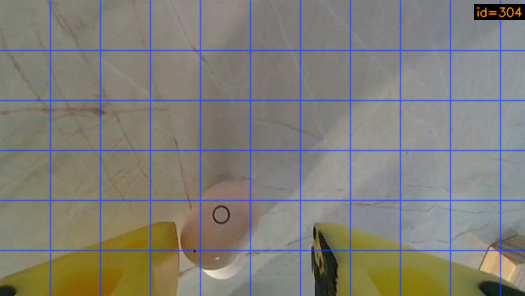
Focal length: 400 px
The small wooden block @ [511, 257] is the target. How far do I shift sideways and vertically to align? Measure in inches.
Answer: right: 5.3 in and down: 3.5 in
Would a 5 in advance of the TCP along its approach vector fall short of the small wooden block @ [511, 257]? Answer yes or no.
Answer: no
